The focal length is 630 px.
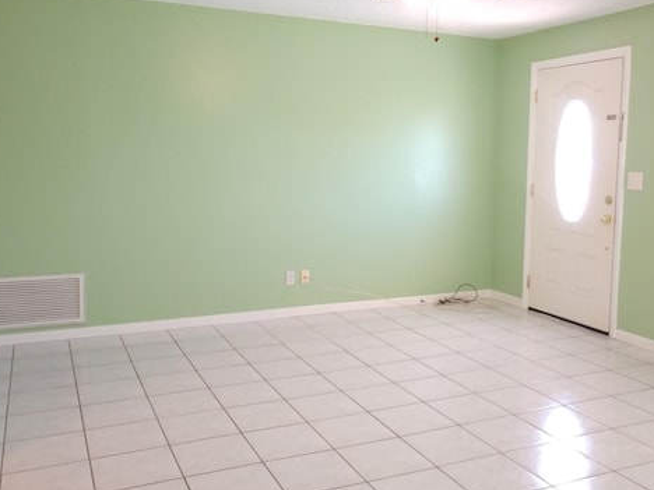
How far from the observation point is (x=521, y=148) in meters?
5.58

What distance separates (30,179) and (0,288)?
0.75m

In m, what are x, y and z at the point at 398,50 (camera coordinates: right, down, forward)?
(0.62, -1.68, 5.37)

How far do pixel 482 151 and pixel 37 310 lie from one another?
12.9ft

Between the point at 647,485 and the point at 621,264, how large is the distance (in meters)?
2.30

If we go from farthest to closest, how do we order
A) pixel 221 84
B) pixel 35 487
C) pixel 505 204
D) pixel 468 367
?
pixel 505 204
pixel 221 84
pixel 468 367
pixel 35 487

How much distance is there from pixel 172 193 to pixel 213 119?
638mm

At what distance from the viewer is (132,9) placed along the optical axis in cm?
449

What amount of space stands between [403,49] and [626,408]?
3.39 metres

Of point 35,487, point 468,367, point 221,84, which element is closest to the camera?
point 35,487

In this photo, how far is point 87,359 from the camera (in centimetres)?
419

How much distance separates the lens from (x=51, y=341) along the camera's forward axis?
4531 millimetres

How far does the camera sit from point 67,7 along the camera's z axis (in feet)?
14.2

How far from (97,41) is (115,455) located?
289 cm

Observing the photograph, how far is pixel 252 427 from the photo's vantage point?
126 inches

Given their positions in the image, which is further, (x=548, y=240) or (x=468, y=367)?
(x=548, y=240)

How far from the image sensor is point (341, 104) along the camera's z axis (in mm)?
5212

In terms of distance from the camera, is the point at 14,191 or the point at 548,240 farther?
the point at 548,240

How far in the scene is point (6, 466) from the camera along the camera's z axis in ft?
9.22

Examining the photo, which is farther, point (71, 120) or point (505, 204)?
point (505, 204)

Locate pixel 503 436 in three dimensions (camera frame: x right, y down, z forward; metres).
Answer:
(0.86, 0.93, 3.09)

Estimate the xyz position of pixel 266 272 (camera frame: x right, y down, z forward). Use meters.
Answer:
(-0.48, 0.22, 5.13)

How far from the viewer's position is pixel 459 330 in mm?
4932
